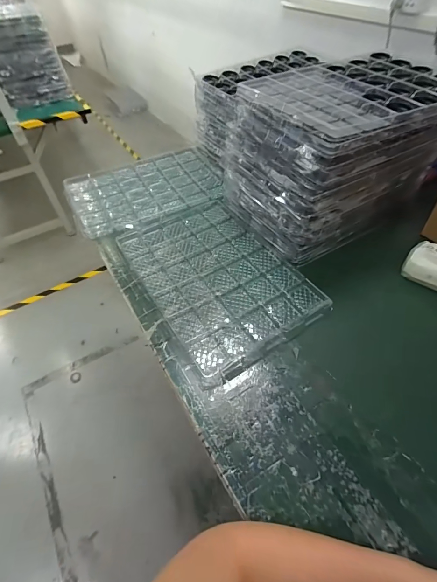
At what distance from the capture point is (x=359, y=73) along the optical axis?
27.58 inches

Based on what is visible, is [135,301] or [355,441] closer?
[355,441]

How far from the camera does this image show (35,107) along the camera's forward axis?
142.6 cm

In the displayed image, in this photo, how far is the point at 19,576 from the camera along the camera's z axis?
944 mm

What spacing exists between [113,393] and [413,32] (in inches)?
66.26

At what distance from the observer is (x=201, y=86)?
906 millimetres

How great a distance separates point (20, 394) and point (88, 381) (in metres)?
0.295

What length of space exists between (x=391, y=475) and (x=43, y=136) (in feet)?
6.408

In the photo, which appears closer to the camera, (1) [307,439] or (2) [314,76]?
(1) [307,439]

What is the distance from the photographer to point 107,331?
148.7cm

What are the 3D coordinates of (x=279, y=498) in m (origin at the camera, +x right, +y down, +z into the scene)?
(0.083, 0.283, 0.420)

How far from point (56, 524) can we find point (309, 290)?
1116 mm

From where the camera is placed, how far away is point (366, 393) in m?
0.896

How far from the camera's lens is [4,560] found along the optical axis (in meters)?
0.976

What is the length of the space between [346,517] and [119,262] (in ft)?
2.051

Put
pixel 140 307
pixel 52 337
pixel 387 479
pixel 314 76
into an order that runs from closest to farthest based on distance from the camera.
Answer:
pixel 387 479 → pixel 140 307 → pixel 314 76 → pixel 52 337

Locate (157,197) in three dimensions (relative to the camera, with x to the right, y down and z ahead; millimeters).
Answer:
(-176, -271, 890)

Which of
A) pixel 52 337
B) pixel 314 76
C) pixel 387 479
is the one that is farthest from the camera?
pixel 52 337

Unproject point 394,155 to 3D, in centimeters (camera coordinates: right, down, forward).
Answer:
(35.0, -27.0, 61.4)

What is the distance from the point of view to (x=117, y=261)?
28.52 inches

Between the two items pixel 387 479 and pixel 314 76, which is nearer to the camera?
pixel 387 479

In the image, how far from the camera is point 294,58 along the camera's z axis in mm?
1012
